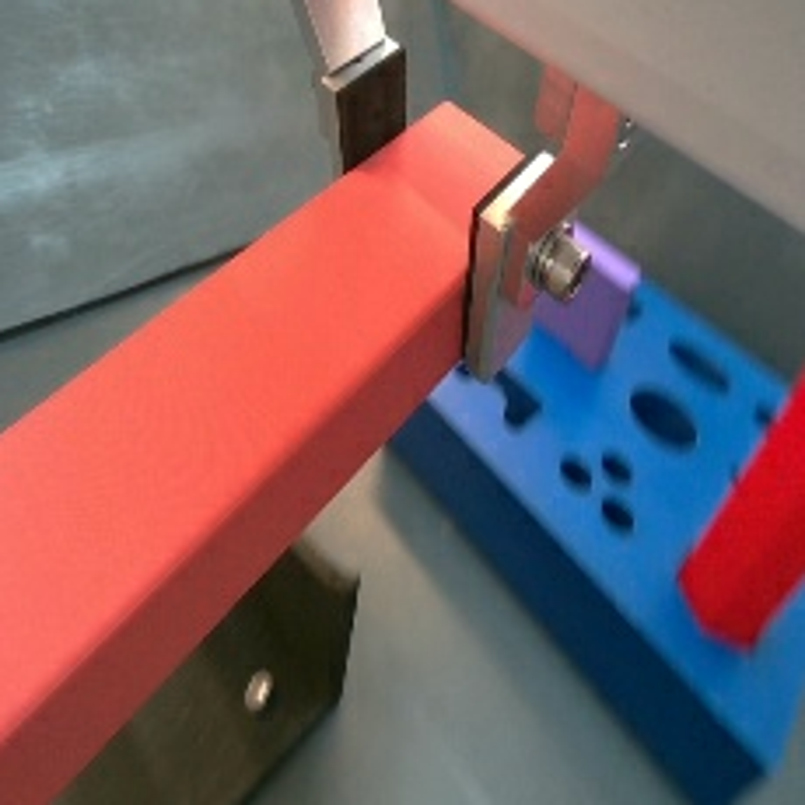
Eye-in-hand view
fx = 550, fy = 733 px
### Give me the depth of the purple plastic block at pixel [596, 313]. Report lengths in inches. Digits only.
13.5

